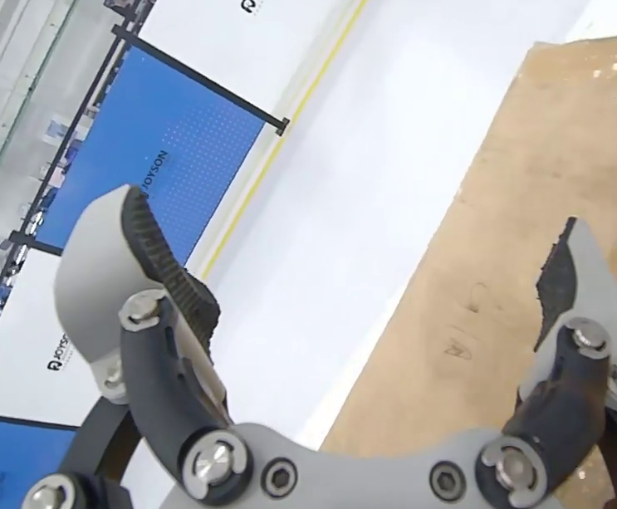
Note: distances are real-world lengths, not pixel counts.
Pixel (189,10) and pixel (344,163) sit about 1.38 m from each other.
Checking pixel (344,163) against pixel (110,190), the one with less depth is pixel (344,163).
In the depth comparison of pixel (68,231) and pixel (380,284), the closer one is pixel (380,284).
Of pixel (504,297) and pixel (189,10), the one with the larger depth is pixel (189,10).
